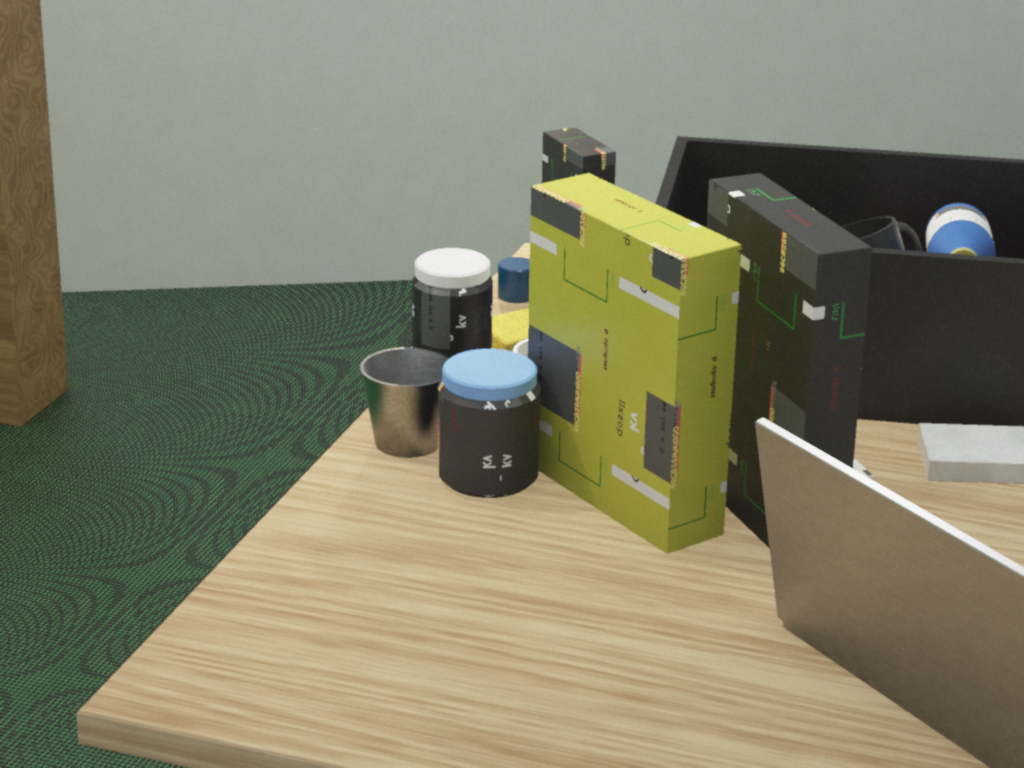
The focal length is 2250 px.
Say the depth of the cup seen at (404, 399). Use a full sentence.
The cup seen at (404, 399) lies at roughly 201 cm from the camera.
Say the depth of the box seen at (633, 357). Use a full sentence.
The box seen at (633, 357) lies at roughly 186 cm from the camera.
Say the depth of the spot at (887, 590). Use a full sentence.
The spot at (887, 590) lies at roughly 163 cm from the camera.
